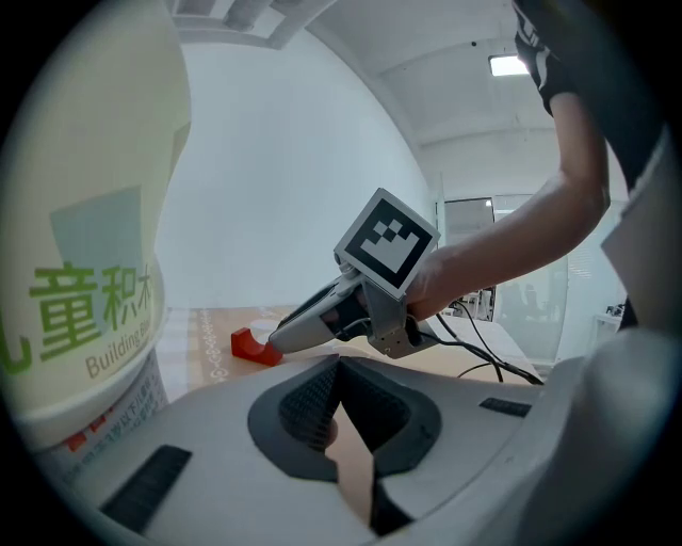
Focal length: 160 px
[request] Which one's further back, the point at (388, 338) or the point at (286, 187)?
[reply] point at (286, 187)
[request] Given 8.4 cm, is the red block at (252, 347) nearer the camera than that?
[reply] No
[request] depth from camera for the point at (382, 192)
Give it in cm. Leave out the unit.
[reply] 11.7
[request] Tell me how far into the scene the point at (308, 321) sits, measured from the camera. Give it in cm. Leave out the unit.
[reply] 13.9
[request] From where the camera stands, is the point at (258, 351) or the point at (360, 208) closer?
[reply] point at (258, 351)
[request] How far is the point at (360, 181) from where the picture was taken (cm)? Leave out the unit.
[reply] 80.3
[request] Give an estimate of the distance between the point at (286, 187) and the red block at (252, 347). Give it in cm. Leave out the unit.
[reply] 49.6
